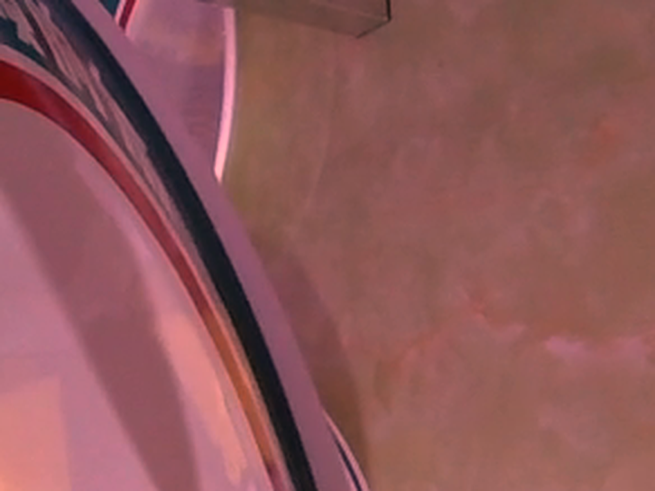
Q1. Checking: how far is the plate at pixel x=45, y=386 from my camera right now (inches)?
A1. 5.7 inches

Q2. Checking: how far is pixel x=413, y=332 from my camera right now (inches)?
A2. 11.7 inches

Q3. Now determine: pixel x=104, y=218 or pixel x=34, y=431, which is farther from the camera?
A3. Pixel x=34, y=431

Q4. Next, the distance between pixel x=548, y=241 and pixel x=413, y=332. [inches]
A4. 2.6 inches

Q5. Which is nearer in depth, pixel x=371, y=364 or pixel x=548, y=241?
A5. Pixel x=548, y=241

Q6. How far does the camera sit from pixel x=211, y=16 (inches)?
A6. 16.4 inches

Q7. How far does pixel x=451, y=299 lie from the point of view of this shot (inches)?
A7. 11.1 inches

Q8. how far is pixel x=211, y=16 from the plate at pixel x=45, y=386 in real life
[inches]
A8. 11.8 inches

